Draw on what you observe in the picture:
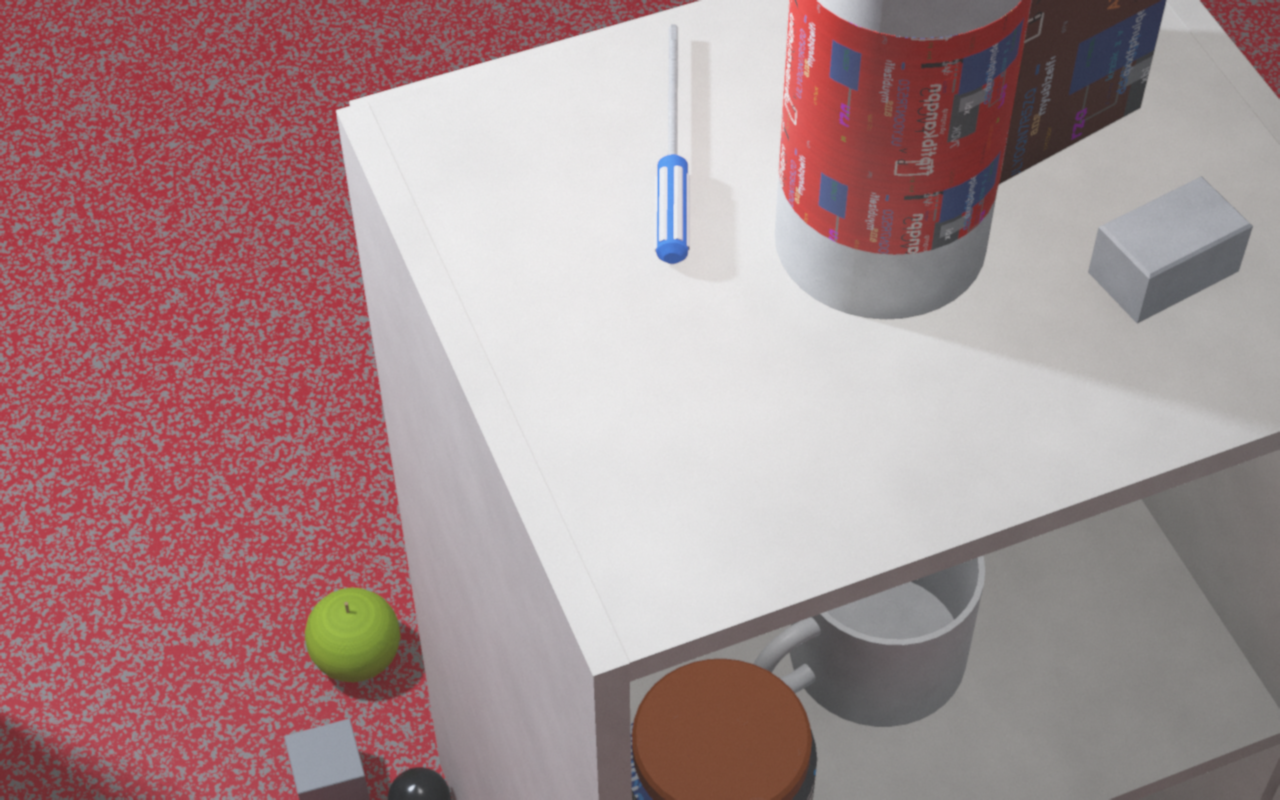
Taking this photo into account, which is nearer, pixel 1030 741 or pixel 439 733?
pixel 1030 741

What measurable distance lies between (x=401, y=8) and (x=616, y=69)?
0.924 metres

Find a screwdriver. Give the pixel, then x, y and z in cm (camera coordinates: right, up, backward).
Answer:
(672, 178), at (1.4, 9.2, -94.1)

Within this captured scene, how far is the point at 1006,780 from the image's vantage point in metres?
1.111

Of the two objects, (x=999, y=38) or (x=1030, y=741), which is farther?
(x=1030, y=741)

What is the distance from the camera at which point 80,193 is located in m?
1.762

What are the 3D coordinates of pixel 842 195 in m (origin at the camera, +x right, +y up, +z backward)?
(0.077, 0.078, -0.862)

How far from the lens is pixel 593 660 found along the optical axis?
32.15 inches

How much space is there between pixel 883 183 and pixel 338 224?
950mm

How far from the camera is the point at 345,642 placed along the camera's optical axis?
1.455 meters

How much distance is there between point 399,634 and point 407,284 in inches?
22.81

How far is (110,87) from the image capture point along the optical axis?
6.008 feet

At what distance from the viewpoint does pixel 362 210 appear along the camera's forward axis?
100.4 centimetres

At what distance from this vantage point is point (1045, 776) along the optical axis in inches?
43.79

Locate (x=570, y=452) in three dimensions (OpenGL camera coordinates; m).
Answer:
(-0.027, -0.020, -0.873)

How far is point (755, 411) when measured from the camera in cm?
88.5

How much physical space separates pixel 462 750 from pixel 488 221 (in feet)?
1.495

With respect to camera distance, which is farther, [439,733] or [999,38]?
[439,733]
